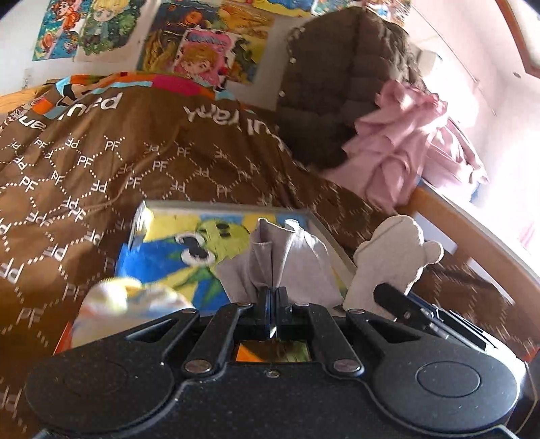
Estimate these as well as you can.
> Where in the image do you see the brown patterned bedspread, and how far from the camera (in cm)?
(101, 169), 41.9cm
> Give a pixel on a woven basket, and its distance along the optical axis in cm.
No woven basket in view, so I can't say.
> What's the depth of the wooden bed rail at (472, 230) in this frame?
42.4cm
> Tell me the distance from the viewpoint to the pale bear-shaped mitten.
19.5cm
